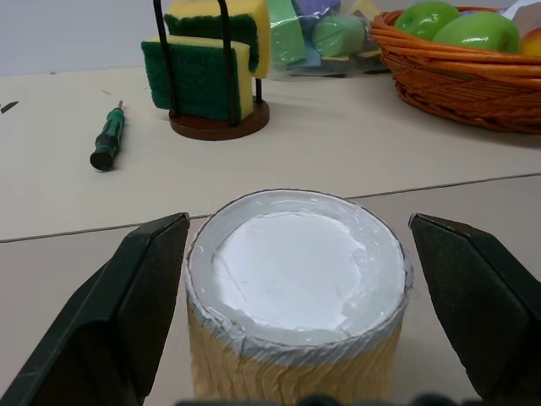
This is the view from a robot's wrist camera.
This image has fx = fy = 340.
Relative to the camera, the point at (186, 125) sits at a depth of 30.2 centimetres.
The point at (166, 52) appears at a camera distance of 28.3 centimetres.
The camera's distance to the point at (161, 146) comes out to 29.5 centimetres.
